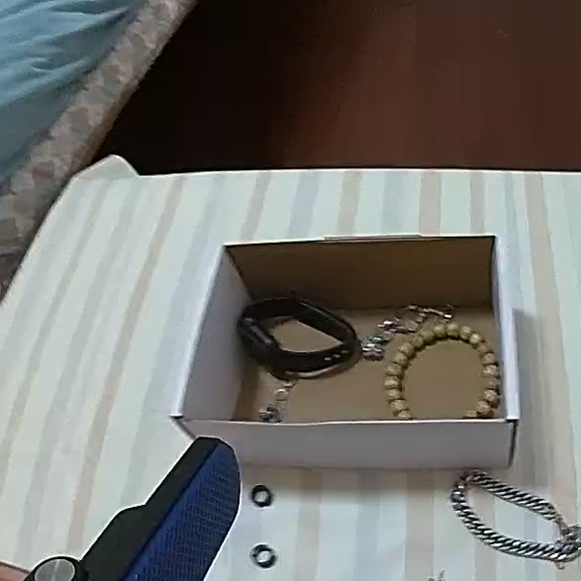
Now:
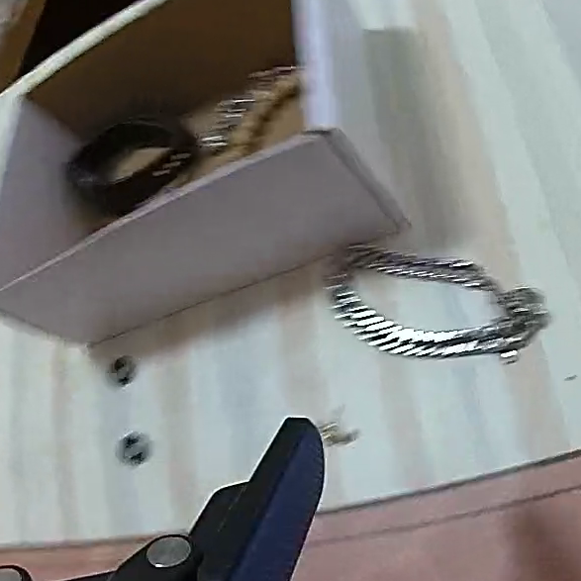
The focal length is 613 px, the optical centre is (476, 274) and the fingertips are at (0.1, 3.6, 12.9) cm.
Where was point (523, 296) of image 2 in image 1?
[577, 531]
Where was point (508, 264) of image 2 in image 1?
[571, 510]
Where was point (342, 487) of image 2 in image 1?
out of view
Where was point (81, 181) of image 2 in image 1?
[258, 341]
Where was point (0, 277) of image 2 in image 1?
[193, 402]
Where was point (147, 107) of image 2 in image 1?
[316, 292]
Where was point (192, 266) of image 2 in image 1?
[364, 454]
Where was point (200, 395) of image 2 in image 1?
[327, 534]
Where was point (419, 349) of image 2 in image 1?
[504, 547]
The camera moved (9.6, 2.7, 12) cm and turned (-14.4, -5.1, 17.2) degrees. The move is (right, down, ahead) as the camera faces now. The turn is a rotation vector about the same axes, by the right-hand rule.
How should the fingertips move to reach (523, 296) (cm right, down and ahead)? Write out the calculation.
Match in image 1: (577, 531)
Lens distortion: too large to triangulate
Estimated depth ≈ 21.4 cm
Right of the camera = (x - centre x) × depth / focal length = (523 - 476) × 21.4 / 613 = 1.6 cm
Down from the camera = (y - centre y) × depth / focal length = (296 - 274) × 21.4 / 613 = 0.8 cm
From the fingertips = (right, down, depth) - fingertips = (1.6, 0.8, 21.4) - (0.1, 3.6, 12.9) = (1.5, -2.8, 8.5) cm
Between the fingers? no
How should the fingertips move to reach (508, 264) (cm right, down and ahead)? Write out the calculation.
Match in image 1: (571, 510)
Lens distortion: too large to triangulate
Estimated depth ≈ 21.9 cm
Right of the camera = (x - centre x) × depth / focal length = (508 - 476) × 21.9 / 613 = 1.1 cm
Down from the camera = (y - centre y) × depth / focal length = (264 - 274) × 21.9 / 613 = -0.4 cm
From the fingertips = (right, down, depth) - fingertips = (1.1, -0.4, 21.9) - (0.1, 3.6, 12.9) = (1.0, -4.0, 9.0) cm
Between the fingers? no
